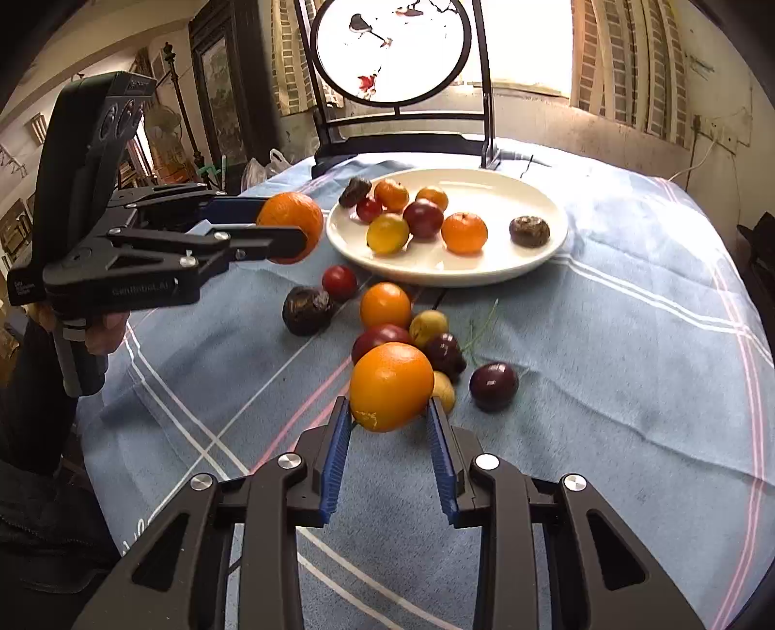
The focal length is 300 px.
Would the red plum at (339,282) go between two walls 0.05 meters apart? yes
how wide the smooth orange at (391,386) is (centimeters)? 3.7 centimeters
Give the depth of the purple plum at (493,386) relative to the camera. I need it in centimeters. 15.8 centimeters
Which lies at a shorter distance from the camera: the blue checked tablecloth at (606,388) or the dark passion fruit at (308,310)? the blue checked tablecloth
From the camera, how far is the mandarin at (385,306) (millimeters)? 203 millimeters
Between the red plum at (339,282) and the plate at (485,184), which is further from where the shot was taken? the plate
